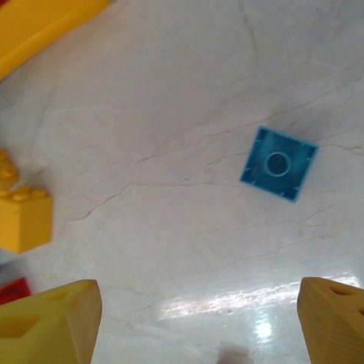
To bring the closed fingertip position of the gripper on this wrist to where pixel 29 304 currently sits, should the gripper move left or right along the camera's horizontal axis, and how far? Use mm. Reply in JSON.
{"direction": "left", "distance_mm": 43}

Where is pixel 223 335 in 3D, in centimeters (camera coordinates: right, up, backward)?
(2.8, -10.5, -20.1)

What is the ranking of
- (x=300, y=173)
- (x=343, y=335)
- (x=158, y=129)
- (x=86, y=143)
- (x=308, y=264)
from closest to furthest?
(x=343, y=335), (x=300, y=173), (x=308, y=264), (x=158, y=129), (x=86, y=143)

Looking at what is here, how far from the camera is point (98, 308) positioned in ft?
0.306

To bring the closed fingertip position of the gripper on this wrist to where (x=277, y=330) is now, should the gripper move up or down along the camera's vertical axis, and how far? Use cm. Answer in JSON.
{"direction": "down", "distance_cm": 5.9}

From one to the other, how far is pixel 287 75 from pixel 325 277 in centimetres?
11.9

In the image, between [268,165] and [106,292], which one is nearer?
[268,165]

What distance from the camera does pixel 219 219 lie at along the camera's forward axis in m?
0.191

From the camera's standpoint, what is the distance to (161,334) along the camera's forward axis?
0.722 ft

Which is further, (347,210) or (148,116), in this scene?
(148,116)

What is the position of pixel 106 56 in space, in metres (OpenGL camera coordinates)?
(-0.052, 0.087, -0.207)

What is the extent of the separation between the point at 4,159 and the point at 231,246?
7.78 inches

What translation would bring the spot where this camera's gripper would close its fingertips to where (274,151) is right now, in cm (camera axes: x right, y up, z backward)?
(4.3, 5.1, -6.1)

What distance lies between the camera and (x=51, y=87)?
228mm

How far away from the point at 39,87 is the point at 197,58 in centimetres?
12.9

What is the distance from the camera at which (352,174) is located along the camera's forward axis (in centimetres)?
15.9

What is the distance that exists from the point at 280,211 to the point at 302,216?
1.2 cm

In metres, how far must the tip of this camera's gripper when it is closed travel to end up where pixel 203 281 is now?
0.114

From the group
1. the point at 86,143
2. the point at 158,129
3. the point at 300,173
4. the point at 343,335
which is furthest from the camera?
the point at 86,143

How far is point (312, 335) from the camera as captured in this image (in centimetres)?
8.2

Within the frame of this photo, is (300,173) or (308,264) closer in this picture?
(300,173)

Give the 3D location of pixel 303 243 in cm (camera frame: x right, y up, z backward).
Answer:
(7.2, -3.6, -17.3)

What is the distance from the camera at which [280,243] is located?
0.179 metres

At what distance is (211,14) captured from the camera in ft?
0.579

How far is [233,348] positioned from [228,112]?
0.157 meters

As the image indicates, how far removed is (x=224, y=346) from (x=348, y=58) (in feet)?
0.637

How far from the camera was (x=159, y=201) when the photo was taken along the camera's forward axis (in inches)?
8.12
